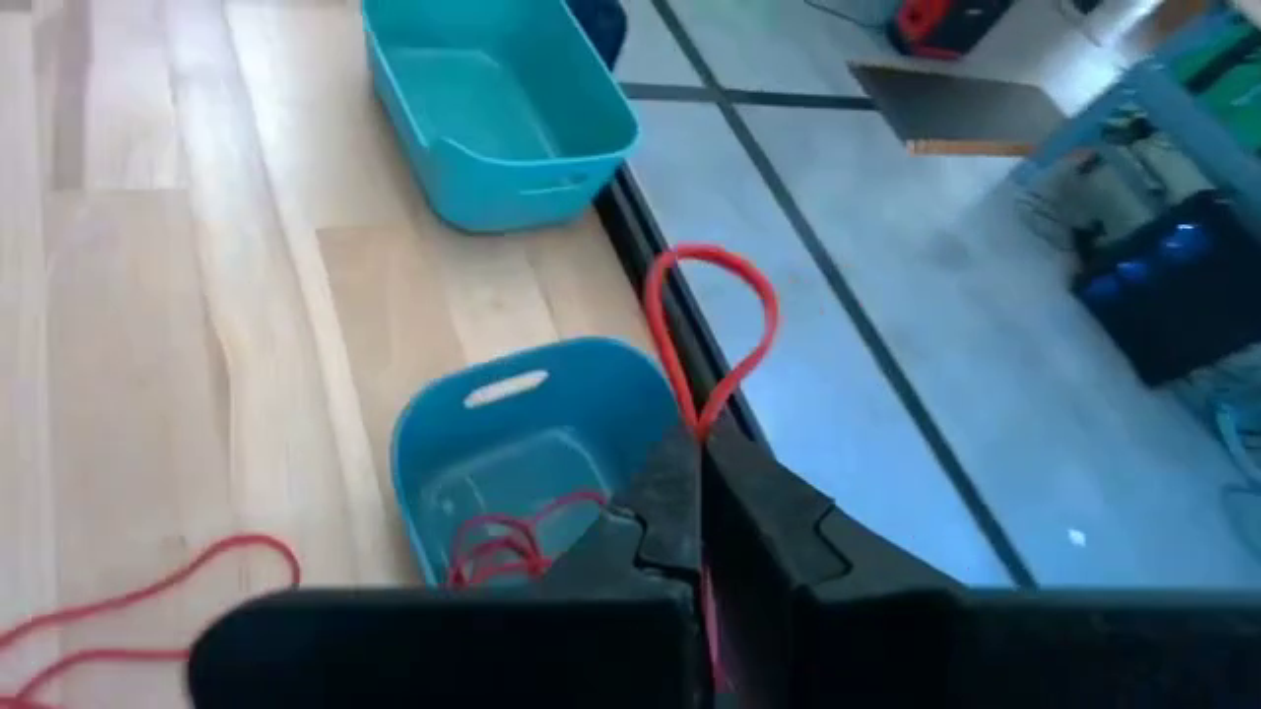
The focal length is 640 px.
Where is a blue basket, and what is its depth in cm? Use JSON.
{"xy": [497, 87], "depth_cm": 37.7}
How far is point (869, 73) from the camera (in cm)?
255.3
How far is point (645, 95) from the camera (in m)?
1.91
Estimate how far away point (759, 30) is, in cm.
238.9
